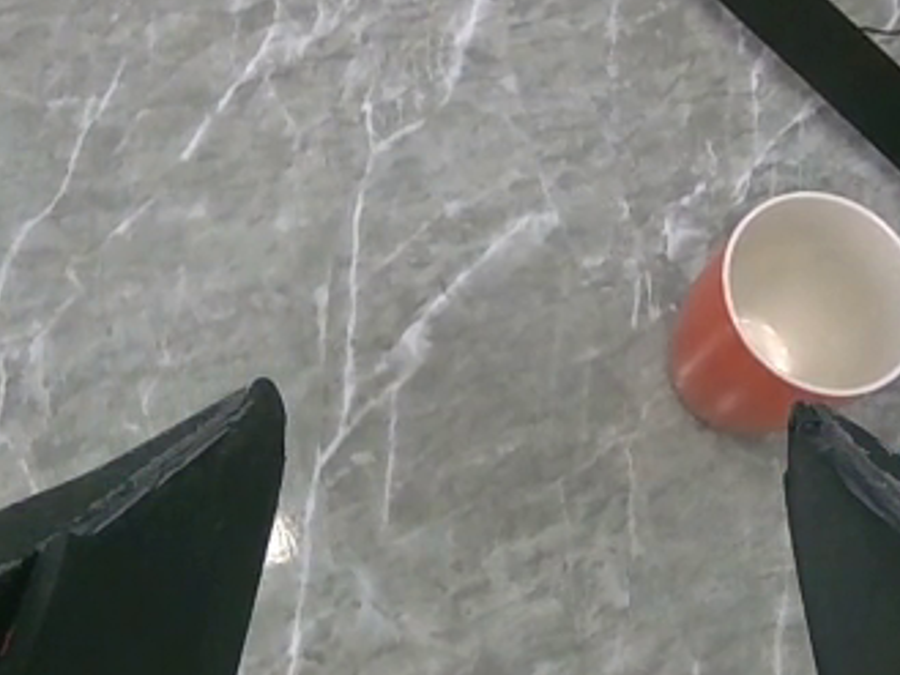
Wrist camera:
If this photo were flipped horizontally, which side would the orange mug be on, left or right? Left.
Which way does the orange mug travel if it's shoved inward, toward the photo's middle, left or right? Left.
